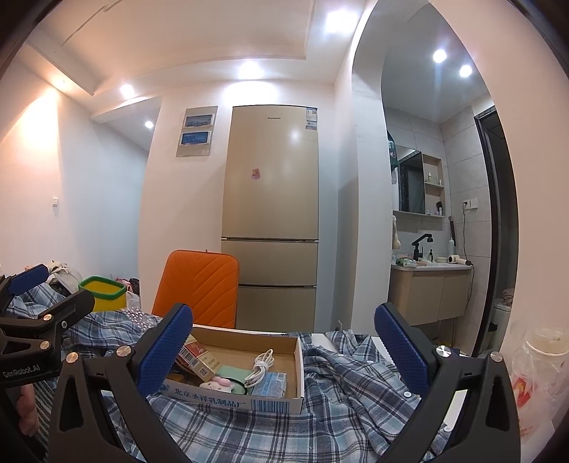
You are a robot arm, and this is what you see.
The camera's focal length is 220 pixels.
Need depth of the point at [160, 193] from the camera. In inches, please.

64.0

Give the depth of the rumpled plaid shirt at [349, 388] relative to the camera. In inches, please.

10.4

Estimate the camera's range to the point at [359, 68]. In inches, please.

44.9

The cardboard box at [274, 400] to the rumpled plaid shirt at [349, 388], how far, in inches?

4.8

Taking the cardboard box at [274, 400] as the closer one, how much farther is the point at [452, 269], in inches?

39.9

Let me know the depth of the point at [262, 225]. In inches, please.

45.0

